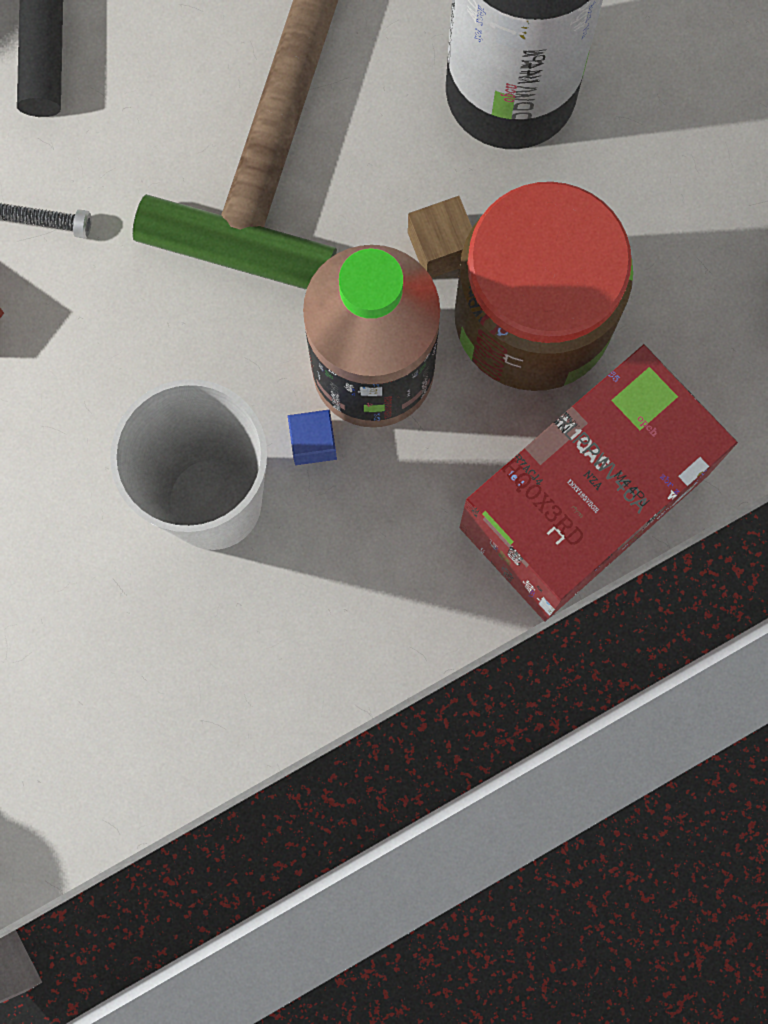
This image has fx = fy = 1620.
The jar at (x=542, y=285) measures 8.7 centimeters across.
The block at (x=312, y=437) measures 2.2 centimeters across.
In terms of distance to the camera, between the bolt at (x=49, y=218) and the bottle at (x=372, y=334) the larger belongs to the bolt.
